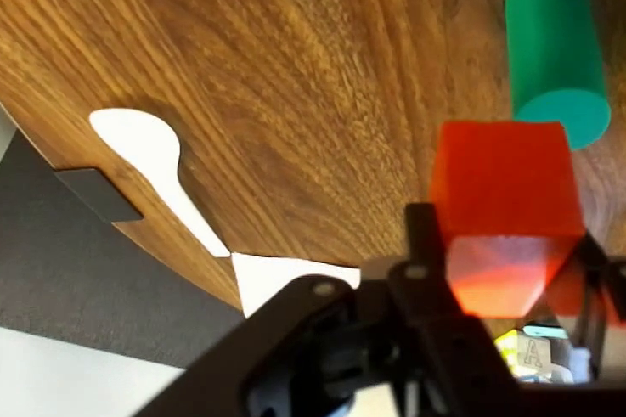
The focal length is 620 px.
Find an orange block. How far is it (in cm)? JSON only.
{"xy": [505, 180], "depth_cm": 14.0}
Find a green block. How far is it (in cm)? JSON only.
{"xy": [554, 44], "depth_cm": 18.9}
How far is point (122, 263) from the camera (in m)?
1.44
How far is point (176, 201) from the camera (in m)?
0.34
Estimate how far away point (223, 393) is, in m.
0.09
